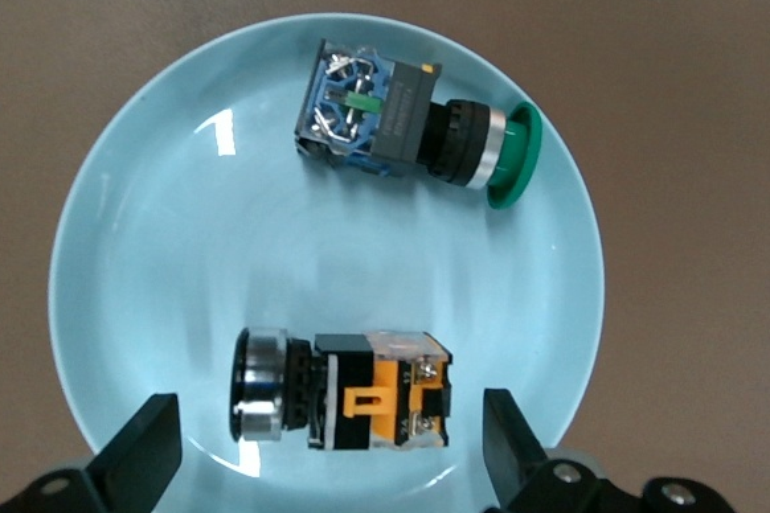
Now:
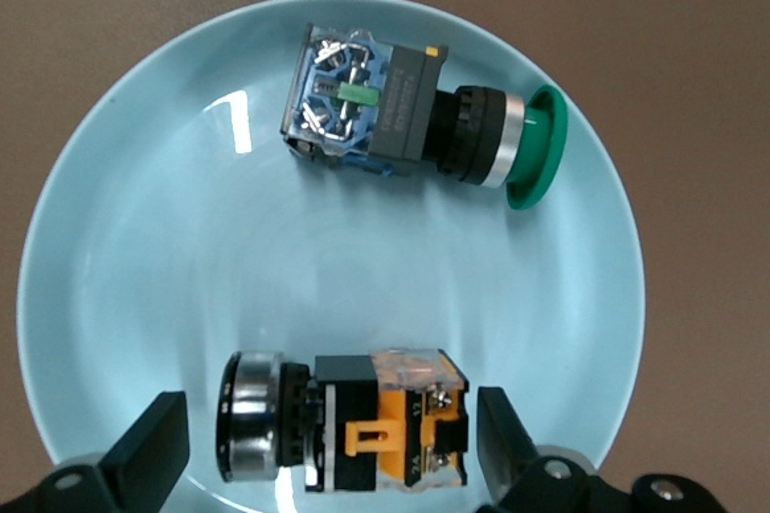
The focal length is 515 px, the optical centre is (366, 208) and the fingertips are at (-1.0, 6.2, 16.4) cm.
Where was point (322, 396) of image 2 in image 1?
[325, 364]
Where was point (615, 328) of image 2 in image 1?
[578, 318]
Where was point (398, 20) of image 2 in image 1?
[398, 39]
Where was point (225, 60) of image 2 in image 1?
[243, 67]
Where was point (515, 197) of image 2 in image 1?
[494, 198]
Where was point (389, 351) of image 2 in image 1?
[380, 332]
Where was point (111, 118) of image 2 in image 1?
[141, 113]
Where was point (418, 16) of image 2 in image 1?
[415, 37]
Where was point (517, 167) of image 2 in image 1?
[498, 171]
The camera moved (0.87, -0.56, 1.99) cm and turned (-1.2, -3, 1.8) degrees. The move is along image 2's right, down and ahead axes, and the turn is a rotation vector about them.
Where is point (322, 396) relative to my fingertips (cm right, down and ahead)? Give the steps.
Match in image 1: (325, 364)
Lens distortion: small
Corrected for the turn = (325, 364) rotated by (1.2, 3, -1.8) degrees = (357, 353)
Parallax in y = 353 - 396 = -43 px
Pixels from centre = 353 - 208 = 145 px
Depth = (focal length · move down - pixels from centre · move ahead) / parallax = (515 · (-0.56) - 145 · 1.99) / (-43) = (-288.4 - 288.55) / (-43) = -576.95 / (-43) = 13.4 cm
Right of the camera = (x - centre x) · depth / focal length = (322 - 366) · 13.4 / 515 = -1.1 cm
Down from the camera = (y - centre y) · depth / focal length = (396 - 208) · 13.4 / 515 = 4.9 cm
From the fingertips = (right, down, depth) - fingertips = (-1.1, 4.9, 13.4) - (-1.0, 6.2, 16.4) = (-0.1, -1.3, -3.0) cm
If I closed now, would that point be between the fingertips? maybe
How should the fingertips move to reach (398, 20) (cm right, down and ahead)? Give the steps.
Match in image 1: (398, 39)
Lens distortion: small
Corrected for the turn = (398, 39) rotated by (1.2, 3, -1.8) degrees = (420, 25)
Parallax in x = 420 - 398 = 22 px
Pixels from centre = 420 - 366 = 54 px
Depth = (focal length · move right - pixels from centre · move ahead) / parallax = (515 · 0.87 - 54 · 1.99) / 22 = (448.05 - 107.46) / 22 = 340.59 / 22 = 15.5 cm
Right of the camera = (x - centre x) · depth / focal length = (398 - 366) · 15.5 / 515 = 1.0 cm
Down from the camera = (y - centre y) · depth / focal length = (20 - 208) · 15.5 / 515 = -5.7 cm
From the fingertips = (right, down, depth) - fingertips = (1.0, -5.7, 15.5) - (-1.0, 6.2, 16.4) = (2.0, -11.9, -0.9) cm
If I closed now, would that point be between the fingertips? no
